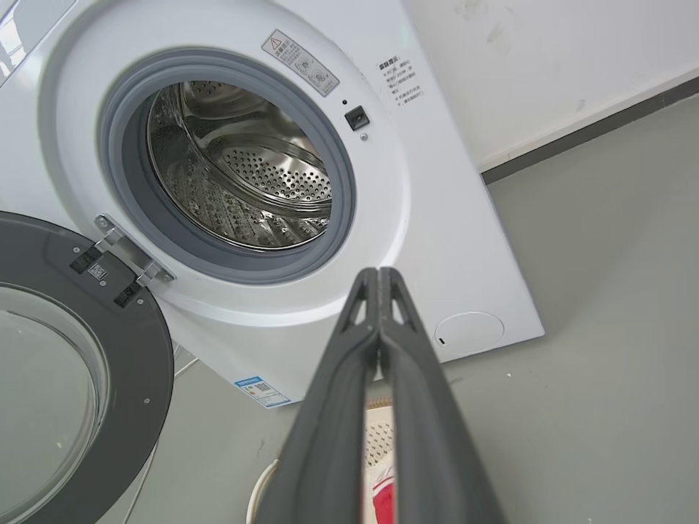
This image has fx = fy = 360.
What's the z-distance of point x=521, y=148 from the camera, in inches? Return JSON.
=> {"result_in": 37.8}
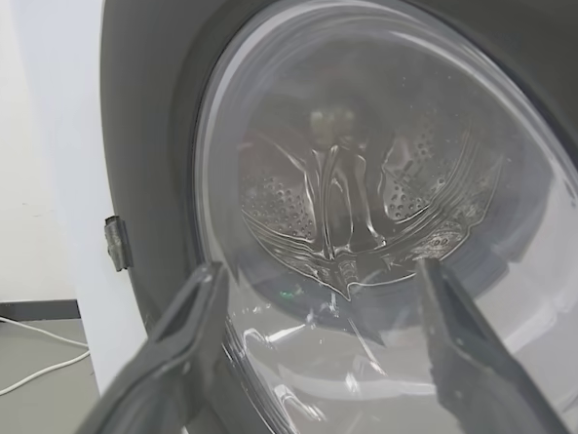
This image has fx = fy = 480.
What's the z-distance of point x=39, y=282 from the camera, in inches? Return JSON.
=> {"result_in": 44.9}
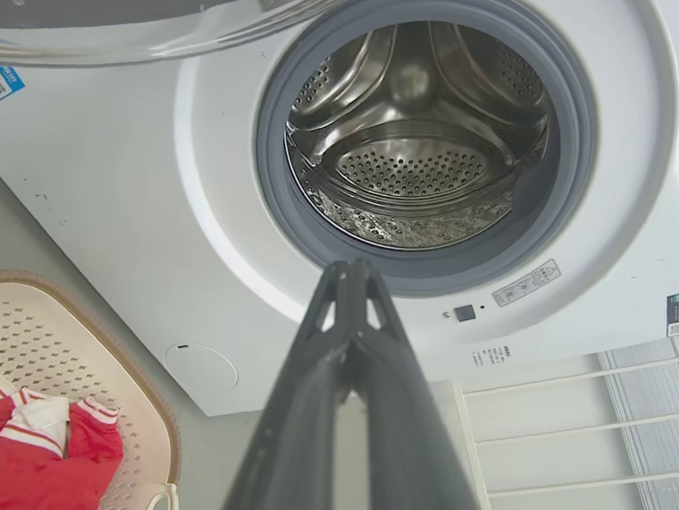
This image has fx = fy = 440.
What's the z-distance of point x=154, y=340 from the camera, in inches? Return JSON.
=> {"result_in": 25.6}
